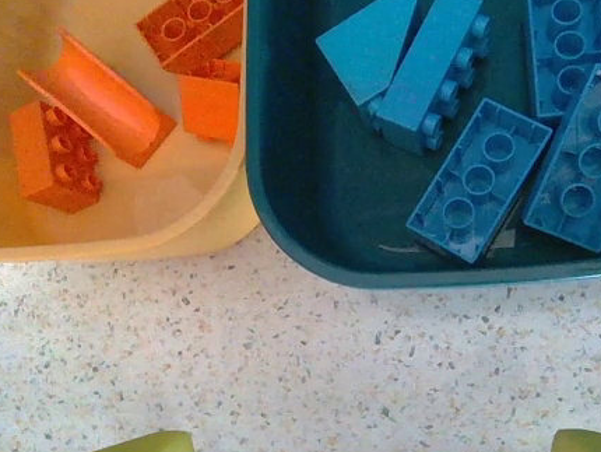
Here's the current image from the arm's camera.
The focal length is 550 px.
longest extent of the orange brick at [51, 147] - 53 mm.
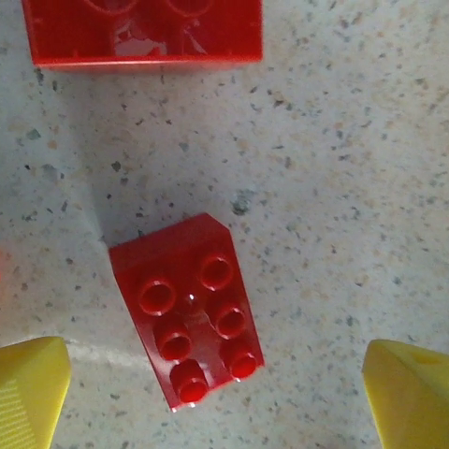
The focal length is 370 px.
longest extent of the red lego at [178, 276] - 49 mm.
